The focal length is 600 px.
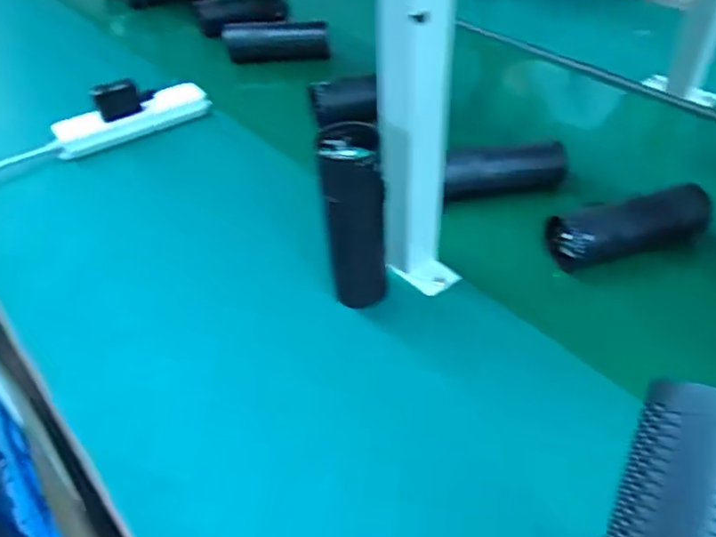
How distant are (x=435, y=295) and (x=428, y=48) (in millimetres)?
227

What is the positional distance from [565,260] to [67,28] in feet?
3.560

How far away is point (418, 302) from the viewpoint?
56.1 cm

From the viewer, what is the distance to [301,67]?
98.1 cm

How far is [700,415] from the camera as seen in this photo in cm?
19.7

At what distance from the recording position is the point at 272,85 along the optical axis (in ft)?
3.263

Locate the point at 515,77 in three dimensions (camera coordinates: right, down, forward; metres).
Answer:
(0.369, -0.447, 1.382)

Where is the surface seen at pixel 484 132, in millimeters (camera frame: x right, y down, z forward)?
(314, -339, 1471)

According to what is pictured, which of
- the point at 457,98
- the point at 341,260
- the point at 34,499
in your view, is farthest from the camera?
the point at 457,98

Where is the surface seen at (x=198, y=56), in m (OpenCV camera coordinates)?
(-0.282, -0.376, 1.070)

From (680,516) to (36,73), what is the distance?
1.177 m

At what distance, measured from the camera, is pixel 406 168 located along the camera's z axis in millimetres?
496

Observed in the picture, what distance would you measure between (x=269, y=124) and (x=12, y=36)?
563 mm

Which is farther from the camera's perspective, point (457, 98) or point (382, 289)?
point (457, 98)

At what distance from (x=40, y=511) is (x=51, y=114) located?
1.956ft

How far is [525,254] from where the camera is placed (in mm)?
601

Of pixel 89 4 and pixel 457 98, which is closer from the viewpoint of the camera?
pixel 89 4

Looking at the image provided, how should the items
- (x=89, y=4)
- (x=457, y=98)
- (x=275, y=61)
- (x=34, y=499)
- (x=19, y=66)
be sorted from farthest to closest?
(x=457, y=98) → (x=89, y=4) → (x=19, y=66) → (x=275, y=61) → (x=34, y=499)

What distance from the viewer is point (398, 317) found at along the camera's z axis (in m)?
0.563

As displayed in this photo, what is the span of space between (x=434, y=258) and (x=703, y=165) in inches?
17.95

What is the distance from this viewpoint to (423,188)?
0.518 metres

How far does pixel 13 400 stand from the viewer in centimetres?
97.9

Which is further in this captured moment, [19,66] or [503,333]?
[19,66]
